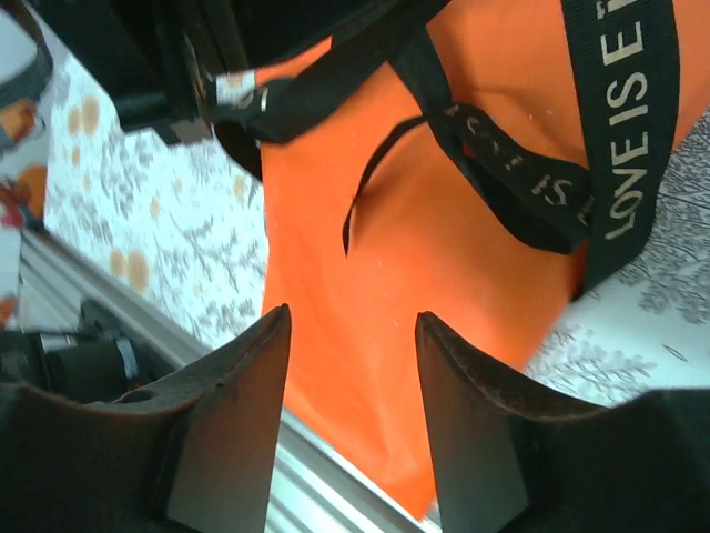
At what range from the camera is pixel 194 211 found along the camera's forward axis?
35.1 centimetres

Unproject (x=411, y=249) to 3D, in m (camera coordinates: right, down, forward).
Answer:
(0.025, -0.007, 0.202)

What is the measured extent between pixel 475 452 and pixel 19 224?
70.5cm

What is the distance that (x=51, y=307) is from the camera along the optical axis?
540 mm

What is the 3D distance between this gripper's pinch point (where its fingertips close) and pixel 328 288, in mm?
79

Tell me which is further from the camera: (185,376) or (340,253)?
(340,253)

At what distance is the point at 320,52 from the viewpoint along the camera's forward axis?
0.667 ft

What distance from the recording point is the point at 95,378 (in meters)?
0.38

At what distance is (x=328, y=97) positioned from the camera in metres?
0.20

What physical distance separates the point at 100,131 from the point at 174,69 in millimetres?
430

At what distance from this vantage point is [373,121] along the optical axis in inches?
7.95

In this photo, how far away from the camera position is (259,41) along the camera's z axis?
10.2 cm

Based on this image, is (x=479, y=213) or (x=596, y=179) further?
(x=479, y=213)

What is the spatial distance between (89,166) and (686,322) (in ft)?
1.70

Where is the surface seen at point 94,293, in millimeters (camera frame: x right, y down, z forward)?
(-282, 31, 466)

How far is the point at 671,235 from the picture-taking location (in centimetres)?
16.8

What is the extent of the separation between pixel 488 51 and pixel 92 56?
14.8 cm

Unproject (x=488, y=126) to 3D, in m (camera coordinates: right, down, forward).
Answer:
(0.050, -0.053, 0.166)

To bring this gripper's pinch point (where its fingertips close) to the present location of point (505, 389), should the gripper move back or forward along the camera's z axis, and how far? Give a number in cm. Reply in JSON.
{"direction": "back", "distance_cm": 6.8}

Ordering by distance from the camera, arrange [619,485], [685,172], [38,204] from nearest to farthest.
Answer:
[619,485]
[685,172]
[38,204]

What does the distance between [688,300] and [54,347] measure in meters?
0.45

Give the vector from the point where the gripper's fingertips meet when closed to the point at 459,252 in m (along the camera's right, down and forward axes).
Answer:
(0.046, -0.024, 0.038)

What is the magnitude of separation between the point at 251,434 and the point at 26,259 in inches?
25.54

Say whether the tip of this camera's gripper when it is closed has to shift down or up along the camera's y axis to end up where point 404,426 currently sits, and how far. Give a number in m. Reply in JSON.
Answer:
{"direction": "down", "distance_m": 0.058}

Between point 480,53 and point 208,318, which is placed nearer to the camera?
point 480,53

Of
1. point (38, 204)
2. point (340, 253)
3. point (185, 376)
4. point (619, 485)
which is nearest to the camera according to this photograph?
point (619, 485)

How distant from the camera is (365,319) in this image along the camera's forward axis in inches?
8.48
